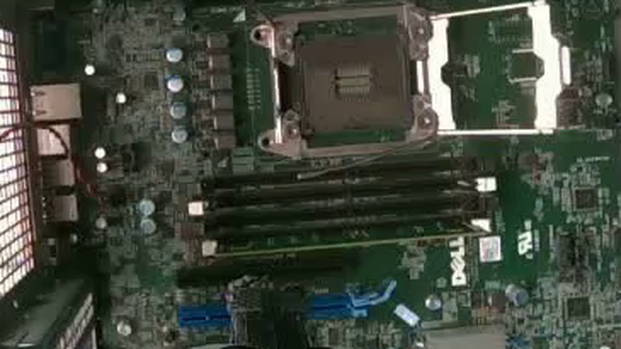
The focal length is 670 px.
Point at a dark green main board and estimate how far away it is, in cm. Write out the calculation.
Position in the image: (536, 293)
Edge pixels: (84, 174), (618, 153)
Size in the image = √((618 - 84)² + (174 - 153)²) = 534 px
True size ≈ 28.5 cm
Depth = focal length · true size / size in the image = 670 · 28.5 / 534 = 35.8 cm
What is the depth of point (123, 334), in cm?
35.4
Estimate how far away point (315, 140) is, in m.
0.352
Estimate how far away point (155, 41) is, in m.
0.351
